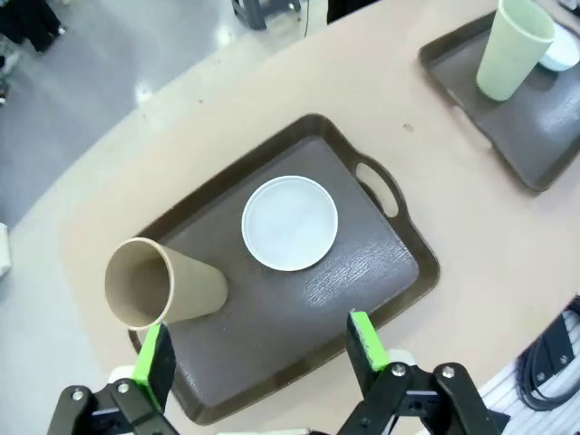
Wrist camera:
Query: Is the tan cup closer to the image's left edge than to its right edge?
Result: Yes
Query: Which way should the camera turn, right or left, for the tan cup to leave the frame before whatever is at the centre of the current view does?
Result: Right
